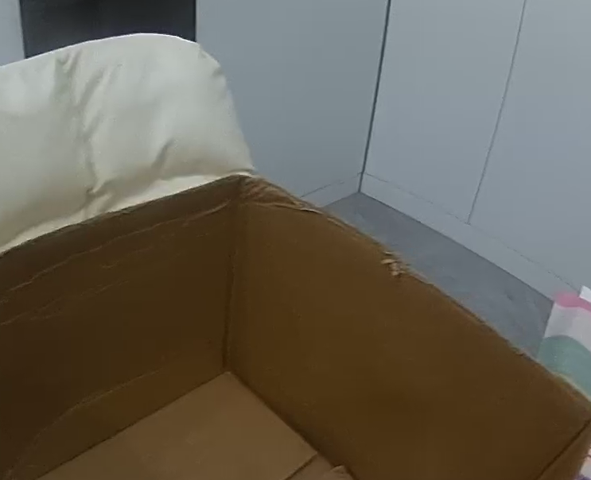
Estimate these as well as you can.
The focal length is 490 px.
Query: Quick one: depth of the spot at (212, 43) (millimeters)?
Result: about 1028 millimeters
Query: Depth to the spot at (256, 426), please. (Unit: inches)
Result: about 16.6 inches
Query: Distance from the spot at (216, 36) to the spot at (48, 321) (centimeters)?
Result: about 89.0 centimeters
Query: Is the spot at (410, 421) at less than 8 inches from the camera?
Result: no
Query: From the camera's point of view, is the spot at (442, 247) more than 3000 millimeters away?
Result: no
